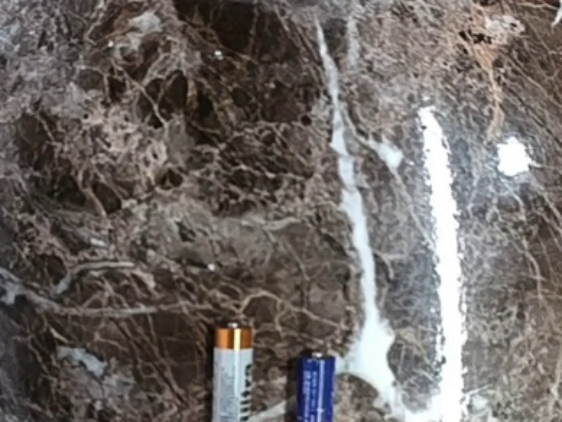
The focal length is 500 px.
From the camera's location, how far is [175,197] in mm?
141

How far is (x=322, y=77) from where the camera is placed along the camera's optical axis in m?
0.148

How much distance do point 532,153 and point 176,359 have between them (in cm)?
12.6

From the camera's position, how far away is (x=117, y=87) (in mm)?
146

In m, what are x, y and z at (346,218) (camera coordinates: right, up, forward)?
(0.019, -0.002, 0.141)

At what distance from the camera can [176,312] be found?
0.448 ft

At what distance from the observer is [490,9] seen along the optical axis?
0.501ft

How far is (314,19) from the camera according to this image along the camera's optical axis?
0.493ft

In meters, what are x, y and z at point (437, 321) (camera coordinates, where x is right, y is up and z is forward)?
(0.046, -0.032, 0.138)

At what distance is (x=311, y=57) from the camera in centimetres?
14.8

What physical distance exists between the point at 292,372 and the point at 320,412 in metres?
0.015

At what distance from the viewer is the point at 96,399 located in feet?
0.433

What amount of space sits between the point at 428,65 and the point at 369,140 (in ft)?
0.108

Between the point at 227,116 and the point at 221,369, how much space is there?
0.072m

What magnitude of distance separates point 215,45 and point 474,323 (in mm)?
115

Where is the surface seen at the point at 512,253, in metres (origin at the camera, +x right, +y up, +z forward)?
(0.071, -0.013, 0.141)

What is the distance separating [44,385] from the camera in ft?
0.433

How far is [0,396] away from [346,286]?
0.112 meters
